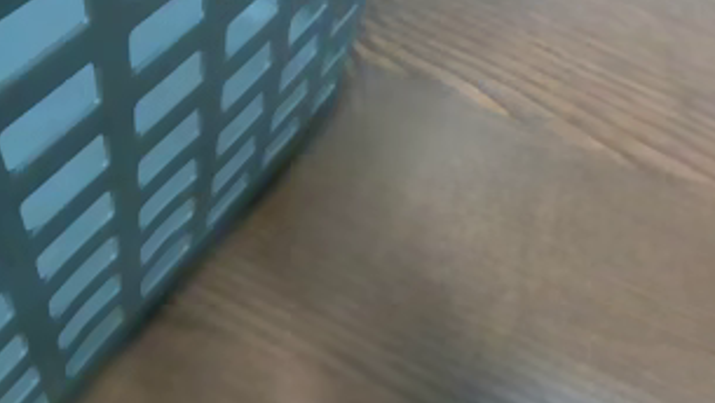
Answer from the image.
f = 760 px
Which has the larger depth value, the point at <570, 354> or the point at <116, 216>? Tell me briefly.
The point at <570, 354> is further.
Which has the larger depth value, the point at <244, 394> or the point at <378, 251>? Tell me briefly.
The point at <378, 251> is further.
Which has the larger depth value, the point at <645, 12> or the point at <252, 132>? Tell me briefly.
The point at <645, 12> is further.
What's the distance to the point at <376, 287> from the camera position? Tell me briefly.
336 millimeters, roughly.
